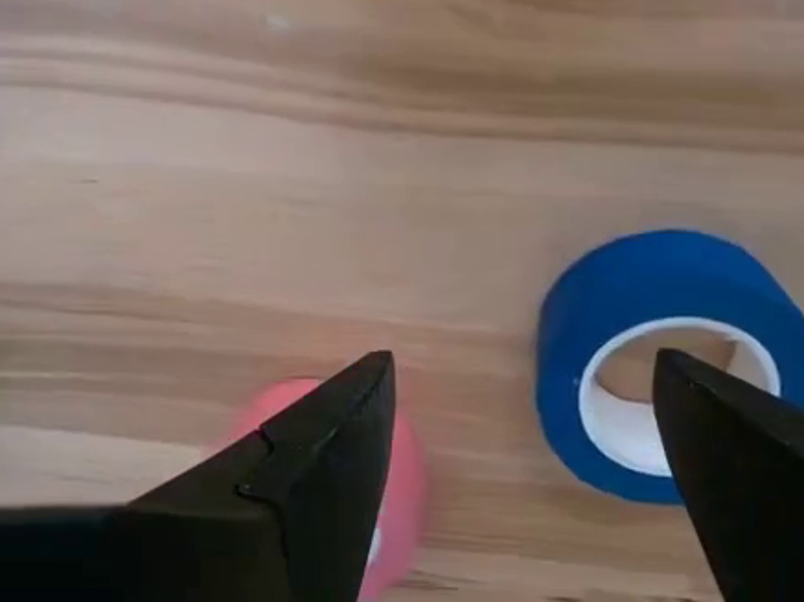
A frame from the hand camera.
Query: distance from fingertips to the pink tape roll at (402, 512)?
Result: 8.8 centimeters.
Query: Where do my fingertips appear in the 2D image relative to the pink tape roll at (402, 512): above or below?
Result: Above.
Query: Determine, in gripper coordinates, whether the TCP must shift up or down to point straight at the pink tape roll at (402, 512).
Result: Down.
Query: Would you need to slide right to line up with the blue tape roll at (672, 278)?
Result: Yes.
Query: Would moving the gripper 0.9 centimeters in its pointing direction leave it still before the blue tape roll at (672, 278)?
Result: Yes.
